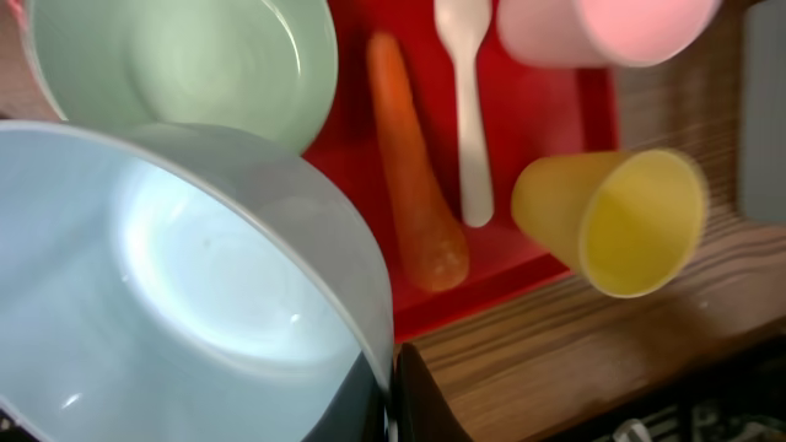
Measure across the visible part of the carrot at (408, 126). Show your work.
Actual size ≈ 14.4 cm
Edge pixels: (390, 35), (441, 289)
Apparent size = √((441 − 390)² + (289 − 35)²) = 259 px
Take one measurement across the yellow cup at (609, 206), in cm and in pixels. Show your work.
Actual size ≈ 7.3 cm
Edge pixels: (607, 152), (613, 295)
Apparent size = √((613 − 607)² + (295 − 152)²) = 143 px
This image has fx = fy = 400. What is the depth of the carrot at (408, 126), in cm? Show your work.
Depth = focal length × actual size ÷ apparent size = 400 × 14.4 ÷ 259 = 22.2 cm
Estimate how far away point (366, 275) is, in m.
0.090
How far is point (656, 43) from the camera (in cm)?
17.3
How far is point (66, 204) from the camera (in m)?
0.102
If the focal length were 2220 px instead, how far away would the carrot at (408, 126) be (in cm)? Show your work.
Depth = focal length × actual size ÷ apparent size = 2220 × 14.4 ÷ 259 = 123.4 cm
